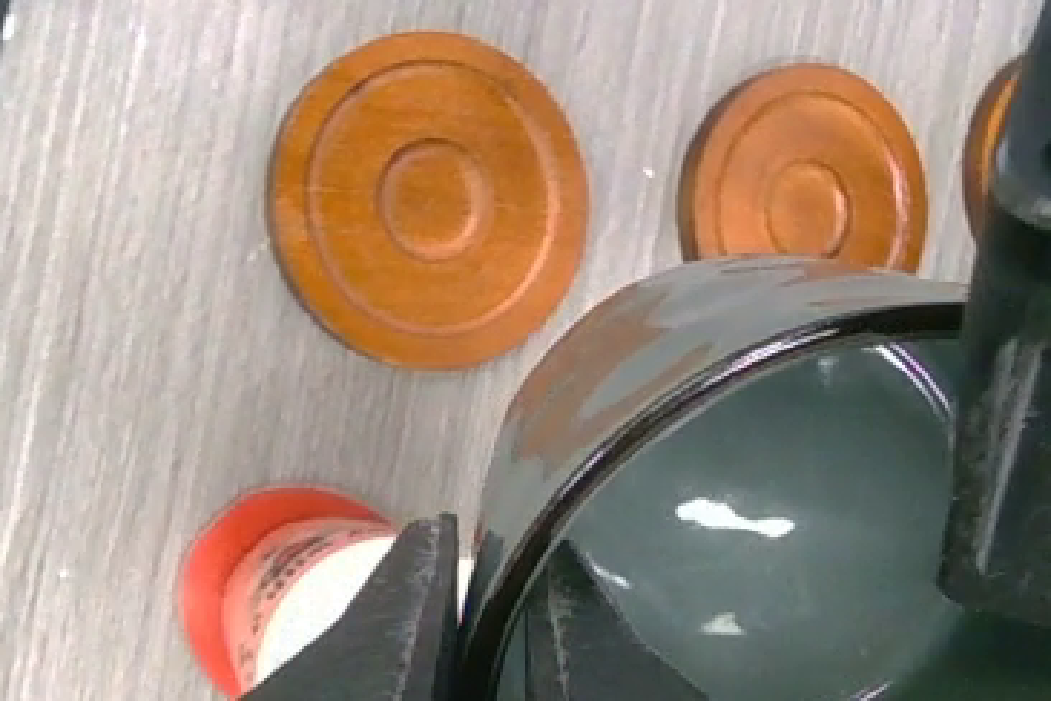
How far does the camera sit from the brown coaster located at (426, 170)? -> Roughly 40.5 cm
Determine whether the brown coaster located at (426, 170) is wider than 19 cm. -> No
